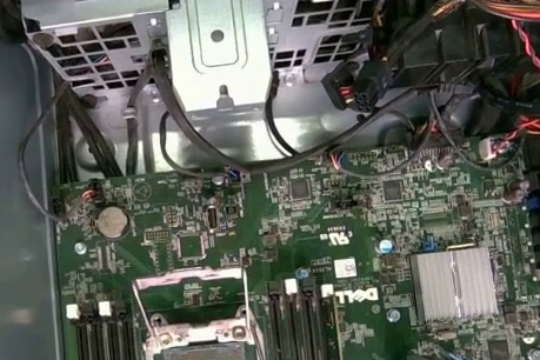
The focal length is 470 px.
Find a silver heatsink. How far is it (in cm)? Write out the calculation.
Pixel: (454, 281)
Edges: (416, 289), (493, 280)
Apparent size = sqrt((493 - 416)^2 + (289 - 280)^2) = 78 px
Physical size ≈ 4.6 cm
Distance from the camera = focal length * physical size / apparent size = 470 * 4.6 / 78 = 27.7 cm
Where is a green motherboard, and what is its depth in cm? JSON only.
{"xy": [392, 284], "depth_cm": 29.3}
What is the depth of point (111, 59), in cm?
27.7
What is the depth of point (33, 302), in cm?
27.0
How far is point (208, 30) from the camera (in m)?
0.227
